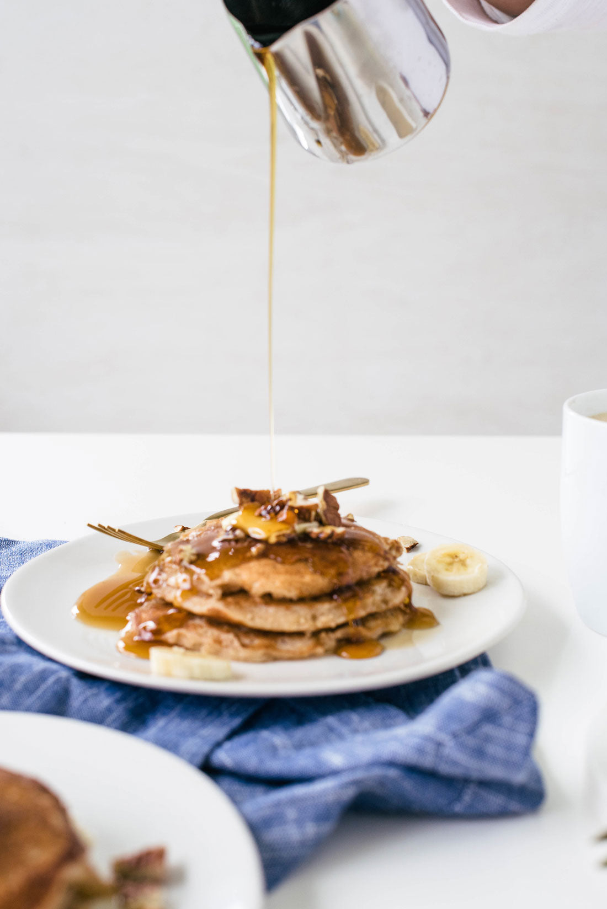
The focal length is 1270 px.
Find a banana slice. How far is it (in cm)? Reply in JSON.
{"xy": [187, 664], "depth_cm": 55.8}
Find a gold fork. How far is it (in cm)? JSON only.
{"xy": [225, 512], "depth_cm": 77.5}
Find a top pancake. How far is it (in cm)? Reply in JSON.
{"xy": [267, 565], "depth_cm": 61.3}
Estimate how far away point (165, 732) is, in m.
0.540
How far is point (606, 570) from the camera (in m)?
0.631
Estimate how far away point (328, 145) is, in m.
0.665
